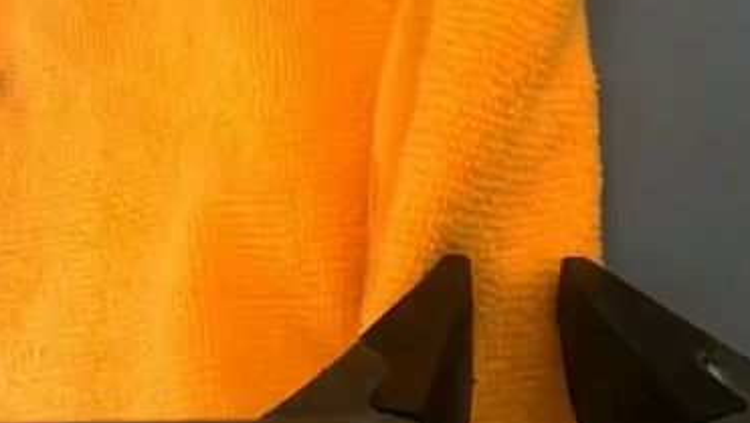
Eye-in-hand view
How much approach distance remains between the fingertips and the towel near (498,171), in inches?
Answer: 0.5 in
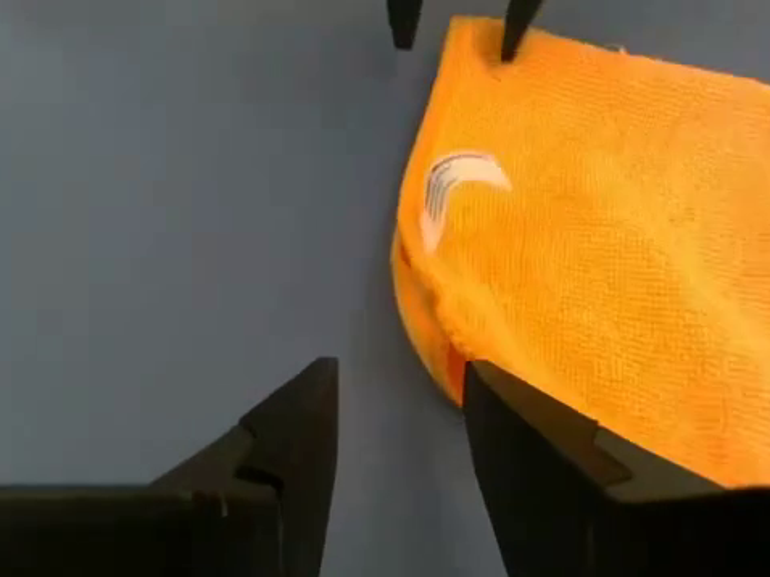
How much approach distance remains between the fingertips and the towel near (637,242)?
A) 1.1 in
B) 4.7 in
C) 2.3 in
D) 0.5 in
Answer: C
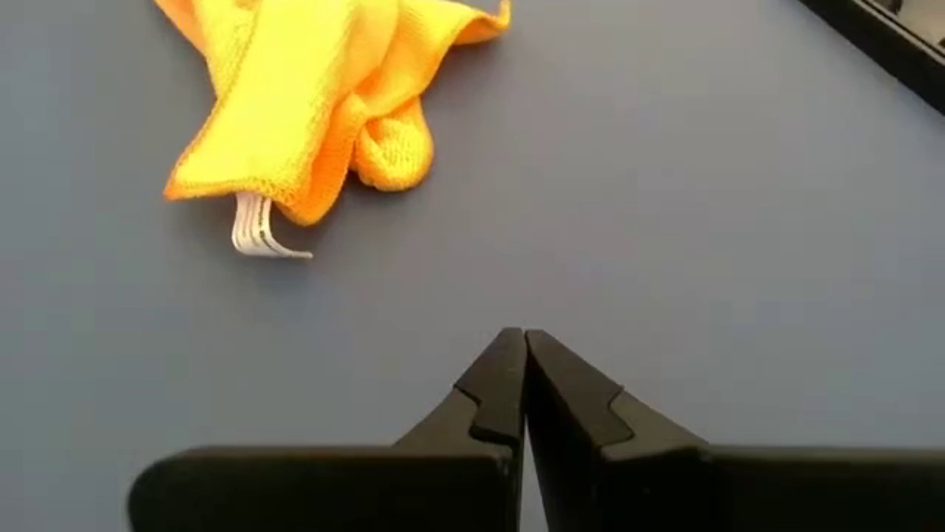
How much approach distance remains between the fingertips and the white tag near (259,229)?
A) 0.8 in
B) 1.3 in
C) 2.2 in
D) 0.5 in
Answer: C
